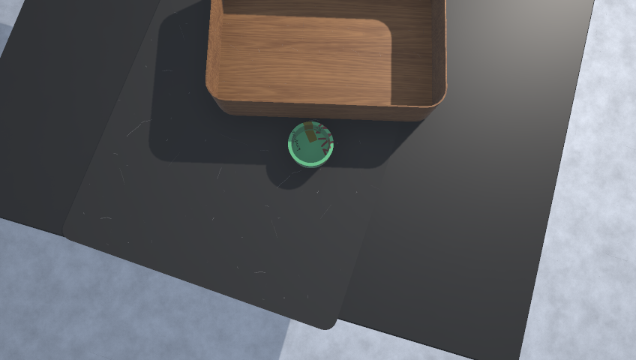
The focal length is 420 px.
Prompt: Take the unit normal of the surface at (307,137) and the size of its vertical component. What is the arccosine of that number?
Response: 0°.

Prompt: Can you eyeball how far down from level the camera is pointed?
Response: 82°.

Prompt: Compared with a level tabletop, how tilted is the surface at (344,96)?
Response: 0°.

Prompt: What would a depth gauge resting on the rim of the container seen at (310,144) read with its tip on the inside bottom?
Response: 2.0 centimetres.

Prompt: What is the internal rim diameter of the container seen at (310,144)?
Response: 4.6 centimetres.

